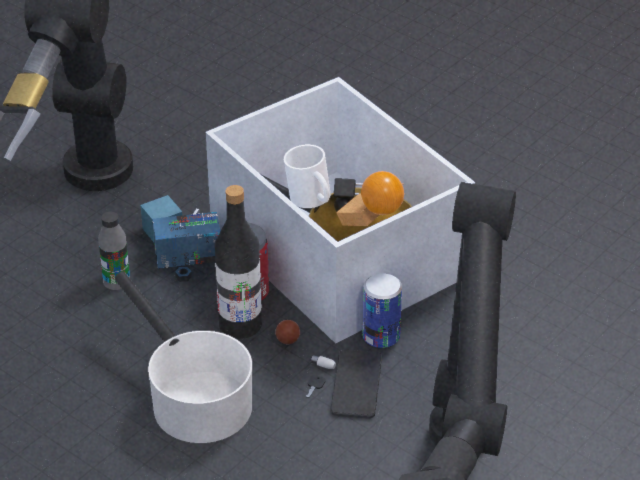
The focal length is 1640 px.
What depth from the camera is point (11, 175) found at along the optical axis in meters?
3.23

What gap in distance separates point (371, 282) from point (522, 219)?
454mm

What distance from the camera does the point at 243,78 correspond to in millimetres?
3487

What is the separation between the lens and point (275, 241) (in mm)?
2903

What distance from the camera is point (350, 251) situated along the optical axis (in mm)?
2748

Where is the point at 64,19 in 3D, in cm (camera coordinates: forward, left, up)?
(269.1, 42.1, 36.3)

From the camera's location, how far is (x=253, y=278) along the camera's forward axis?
2.79 meters

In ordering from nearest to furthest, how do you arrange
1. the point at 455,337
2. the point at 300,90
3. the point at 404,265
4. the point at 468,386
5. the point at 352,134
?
the point at 468,386, the point at 455,337, the point at 404,265, the point at 352,134, the point at 300,90

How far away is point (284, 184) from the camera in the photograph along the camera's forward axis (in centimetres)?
315.8

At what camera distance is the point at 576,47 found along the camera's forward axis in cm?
357.9

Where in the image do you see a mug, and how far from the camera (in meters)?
(307, 176), 2.896 meters

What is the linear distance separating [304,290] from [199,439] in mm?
358

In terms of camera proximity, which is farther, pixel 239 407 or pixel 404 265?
pixel 404 265

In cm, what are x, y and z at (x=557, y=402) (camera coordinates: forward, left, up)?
(275.0, -39.9, -27.3)

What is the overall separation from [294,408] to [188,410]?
202mm

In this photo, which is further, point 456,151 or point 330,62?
point 330,62

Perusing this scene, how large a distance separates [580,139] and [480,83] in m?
0.27

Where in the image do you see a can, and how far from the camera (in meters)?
(382, 310), 2.789 meters

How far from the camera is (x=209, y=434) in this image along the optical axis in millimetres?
2668
